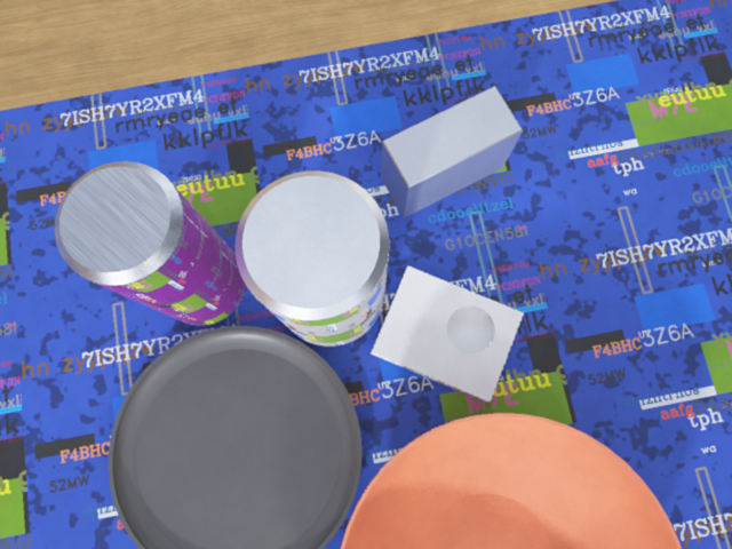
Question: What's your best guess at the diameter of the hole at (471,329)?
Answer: 3 cm

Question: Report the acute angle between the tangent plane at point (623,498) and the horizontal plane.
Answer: 64°

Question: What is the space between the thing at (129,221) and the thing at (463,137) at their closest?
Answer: 10 cm

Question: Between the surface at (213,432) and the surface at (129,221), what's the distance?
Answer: 16 cm

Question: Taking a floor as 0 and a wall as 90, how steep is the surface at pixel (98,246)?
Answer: 0°

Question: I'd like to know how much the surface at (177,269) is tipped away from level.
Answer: 90°

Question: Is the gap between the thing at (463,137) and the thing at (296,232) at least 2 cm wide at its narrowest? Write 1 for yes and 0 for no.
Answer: 1

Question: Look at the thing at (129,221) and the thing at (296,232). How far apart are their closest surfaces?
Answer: 2 cm

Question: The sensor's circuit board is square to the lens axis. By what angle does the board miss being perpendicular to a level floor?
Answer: 78°

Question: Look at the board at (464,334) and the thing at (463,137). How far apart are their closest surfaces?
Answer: 3 cm

